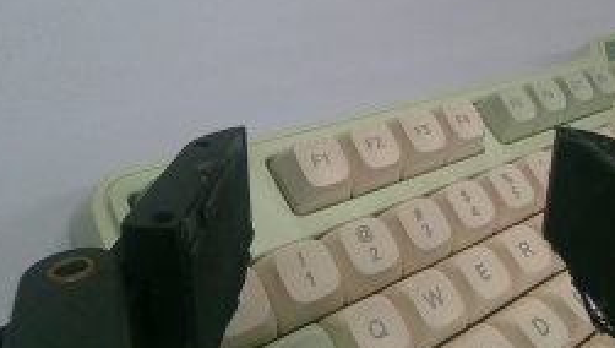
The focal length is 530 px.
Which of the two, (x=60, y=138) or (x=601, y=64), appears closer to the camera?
(x=60, y=138)

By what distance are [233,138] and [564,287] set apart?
0.350 feet

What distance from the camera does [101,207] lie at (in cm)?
13.1

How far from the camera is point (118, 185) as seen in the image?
134 mm

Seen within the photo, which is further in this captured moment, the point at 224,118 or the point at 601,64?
the point at 601,64

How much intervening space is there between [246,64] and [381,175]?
0.316 ft

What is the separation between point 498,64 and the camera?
0.898 ft

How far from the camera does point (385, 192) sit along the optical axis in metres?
0.154

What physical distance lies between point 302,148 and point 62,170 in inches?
3.10

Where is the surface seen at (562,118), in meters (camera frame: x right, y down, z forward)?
(0.099, -0.021, 0.199)

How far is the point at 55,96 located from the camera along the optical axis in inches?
7.41

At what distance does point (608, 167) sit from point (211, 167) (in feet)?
0.209

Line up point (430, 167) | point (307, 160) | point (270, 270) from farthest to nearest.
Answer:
point (430, 167)
point (307, 160)
point (270, 270)

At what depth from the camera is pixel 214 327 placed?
8.0cm

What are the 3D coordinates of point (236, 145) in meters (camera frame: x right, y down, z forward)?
(-0.012, -0.005, 0.096)

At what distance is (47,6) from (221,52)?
0.230 feet

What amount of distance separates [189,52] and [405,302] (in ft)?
0.462

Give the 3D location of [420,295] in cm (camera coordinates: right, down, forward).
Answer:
(2.8, 3.0, 13.2)

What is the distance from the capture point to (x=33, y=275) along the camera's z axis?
0.071m

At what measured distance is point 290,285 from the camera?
12.2 centimetres

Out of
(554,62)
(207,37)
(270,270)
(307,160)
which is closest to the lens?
(270,270)

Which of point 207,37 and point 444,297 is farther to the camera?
point 207,37

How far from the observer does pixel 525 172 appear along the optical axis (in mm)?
169
